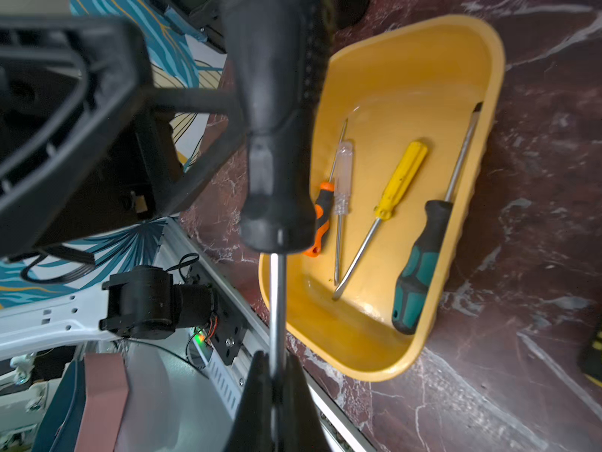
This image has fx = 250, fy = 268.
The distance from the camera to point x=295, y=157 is 6.3 cm.
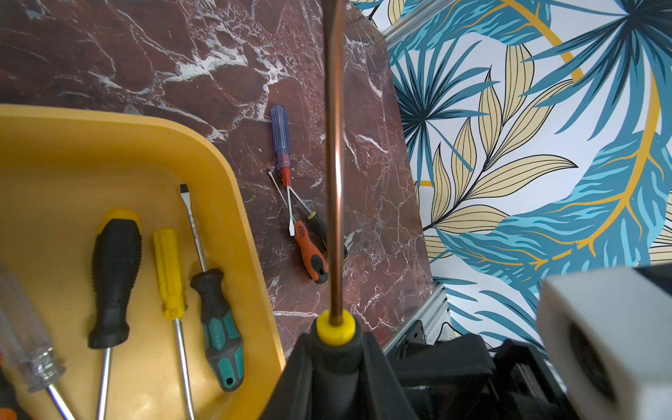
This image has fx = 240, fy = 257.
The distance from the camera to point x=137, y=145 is 17.1 cm.
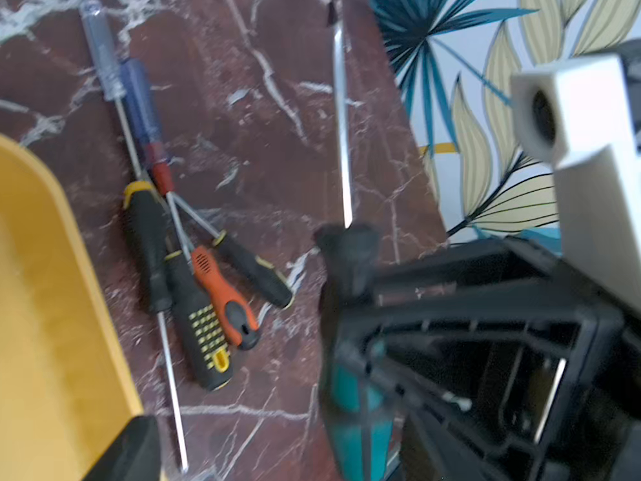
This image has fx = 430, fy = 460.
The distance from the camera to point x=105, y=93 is 30.6 cm.
